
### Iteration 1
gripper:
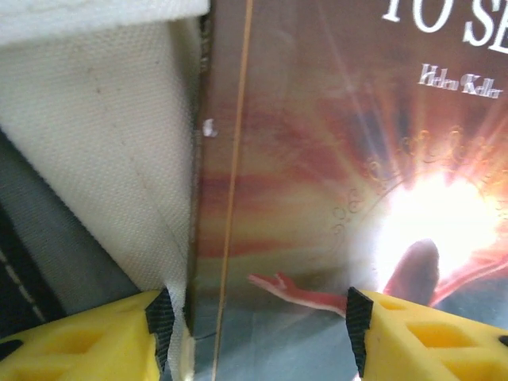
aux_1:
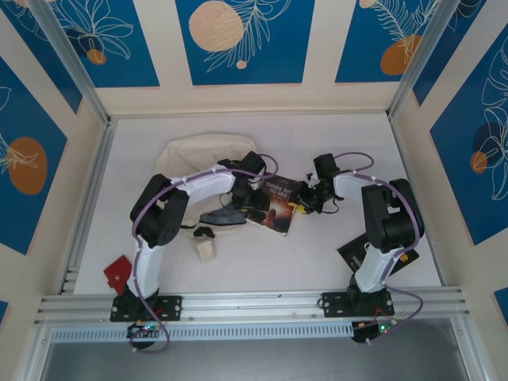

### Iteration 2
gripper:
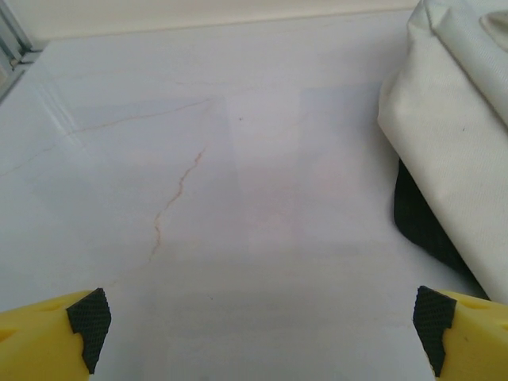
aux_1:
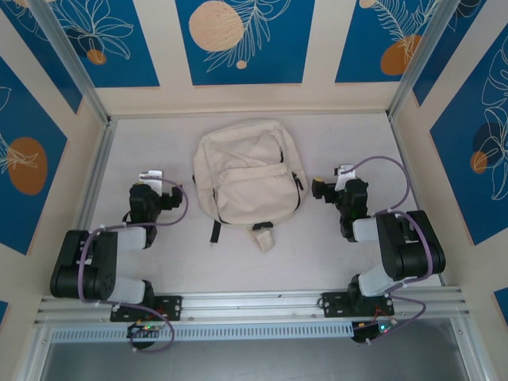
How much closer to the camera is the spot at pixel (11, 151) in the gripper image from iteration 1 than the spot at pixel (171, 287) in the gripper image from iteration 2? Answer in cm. 11.5 cm
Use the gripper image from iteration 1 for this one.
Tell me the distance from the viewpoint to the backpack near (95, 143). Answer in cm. 6.8 cm
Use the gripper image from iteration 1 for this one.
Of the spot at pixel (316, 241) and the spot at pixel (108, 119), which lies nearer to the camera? the spot at pixel (108, 119)
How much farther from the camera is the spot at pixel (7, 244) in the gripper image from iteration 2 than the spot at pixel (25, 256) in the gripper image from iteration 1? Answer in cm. 13.4 cm
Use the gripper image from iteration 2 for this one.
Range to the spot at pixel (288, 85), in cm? 29.6 cm
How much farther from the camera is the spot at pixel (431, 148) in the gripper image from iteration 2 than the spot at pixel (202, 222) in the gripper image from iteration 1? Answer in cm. 10.6 cm
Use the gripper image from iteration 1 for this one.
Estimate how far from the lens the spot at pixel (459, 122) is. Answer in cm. 9.3 cm
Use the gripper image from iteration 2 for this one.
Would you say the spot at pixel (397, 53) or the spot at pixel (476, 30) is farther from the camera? the spot at pixel (397, 53)
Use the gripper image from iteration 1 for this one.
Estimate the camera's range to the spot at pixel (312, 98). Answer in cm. 7.4 cm
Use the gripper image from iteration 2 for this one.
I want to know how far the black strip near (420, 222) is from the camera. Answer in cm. 18.4 cm
